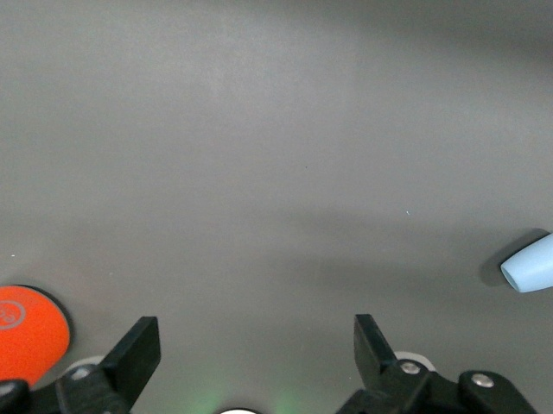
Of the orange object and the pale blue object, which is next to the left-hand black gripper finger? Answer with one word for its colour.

Orange

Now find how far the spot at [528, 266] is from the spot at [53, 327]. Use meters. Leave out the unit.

0.825

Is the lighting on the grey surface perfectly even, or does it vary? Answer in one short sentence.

The lighting varies, with soft shadows and darker patches on the surface.

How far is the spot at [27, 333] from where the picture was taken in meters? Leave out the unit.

0.554

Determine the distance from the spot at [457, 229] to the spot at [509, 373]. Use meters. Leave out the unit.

0.320

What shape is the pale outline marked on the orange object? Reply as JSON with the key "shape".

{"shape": "oval"}

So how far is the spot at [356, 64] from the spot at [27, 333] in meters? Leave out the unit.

0.693

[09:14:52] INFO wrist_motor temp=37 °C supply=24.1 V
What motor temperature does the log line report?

37 °C

